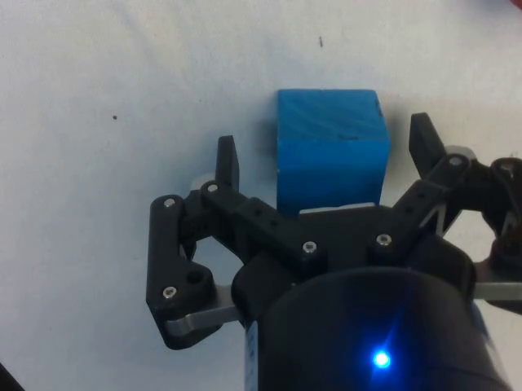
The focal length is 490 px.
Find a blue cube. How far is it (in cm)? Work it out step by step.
Position in the image: (332, 133)
Opposite edges: (277, 152), (388, 152)
Size in the image = 388 - 277 = 111 px
Real size: about 4.8 cm
Distance = focal length * real size / size in the image = 490 * 4.8 / 111 = 21.2 cm
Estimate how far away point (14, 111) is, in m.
0.262
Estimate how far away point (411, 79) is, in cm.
24.6
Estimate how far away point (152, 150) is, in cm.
27.5
